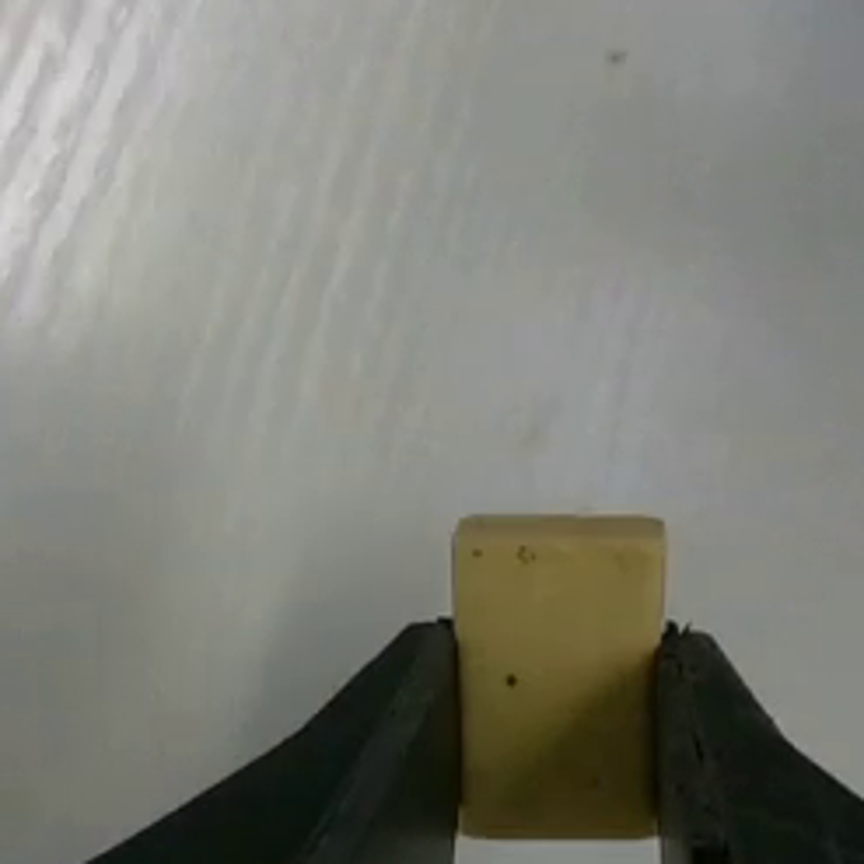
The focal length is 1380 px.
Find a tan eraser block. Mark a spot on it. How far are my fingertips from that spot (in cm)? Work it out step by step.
Where the fingertips would meet: pixel (549, 662), depth ~ 14.9 cm
Tan eraser block: pixel (557, 589), depth ~ 14.0 cm
Forward = object depth - fingertip depth = 14.0 - 14.9 = -0.9 cm
Right of the fingertips ~ 0.1 cm
Down from the fingertips ~ -0.9 cm
Total distance = sqrt(forward**2 + right**2 + down**2) = sqrt((-0.9)**2 + 0.1**2 + (-0.9)**2) = 1.3 cm
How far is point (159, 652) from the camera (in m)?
0.196
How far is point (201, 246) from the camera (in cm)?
19.4
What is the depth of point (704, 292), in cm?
22.9
